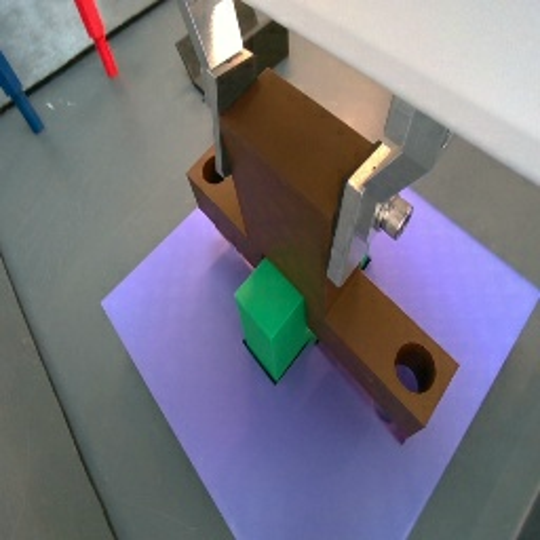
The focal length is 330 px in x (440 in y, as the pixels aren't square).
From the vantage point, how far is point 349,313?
18.4 centimetres

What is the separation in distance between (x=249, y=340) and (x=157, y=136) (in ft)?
0.919

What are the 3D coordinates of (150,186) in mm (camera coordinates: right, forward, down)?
(-129, 376, -73)

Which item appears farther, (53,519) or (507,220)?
(507,220)

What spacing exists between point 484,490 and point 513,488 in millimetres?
20

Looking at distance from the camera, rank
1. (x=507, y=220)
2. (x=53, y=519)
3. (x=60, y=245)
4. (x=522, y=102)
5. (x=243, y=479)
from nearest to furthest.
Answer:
1. (x=522, y=102)
2. (x=243, y=479)
3. (x=53, y=519)
4. (x=507, y=220)
5. (x=60, y=245)

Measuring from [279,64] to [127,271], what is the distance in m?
0.286

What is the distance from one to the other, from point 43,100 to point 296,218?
0.484 metres

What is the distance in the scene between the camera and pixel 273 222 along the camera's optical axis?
0.535 feet

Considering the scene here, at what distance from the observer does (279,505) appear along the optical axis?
192mm

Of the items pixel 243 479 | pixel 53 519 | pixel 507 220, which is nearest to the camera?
pixel 243 479

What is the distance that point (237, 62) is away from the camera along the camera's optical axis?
142mm

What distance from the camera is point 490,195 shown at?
33.0 centimetres

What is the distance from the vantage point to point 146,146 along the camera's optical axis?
40.3 cm

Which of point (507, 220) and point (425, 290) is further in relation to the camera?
point (507, 220)

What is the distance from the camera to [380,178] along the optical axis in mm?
106

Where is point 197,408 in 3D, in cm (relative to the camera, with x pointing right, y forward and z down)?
(-4.4, 21.9, 6.8)

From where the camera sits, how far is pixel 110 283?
1.080 feet

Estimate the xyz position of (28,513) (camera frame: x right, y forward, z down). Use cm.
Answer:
(-15.5, 21.7, 12.0)

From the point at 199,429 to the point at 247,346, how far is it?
52mm

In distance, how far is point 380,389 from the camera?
178mm

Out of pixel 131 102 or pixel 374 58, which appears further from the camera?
pixel 131 102

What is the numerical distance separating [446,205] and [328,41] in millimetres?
305
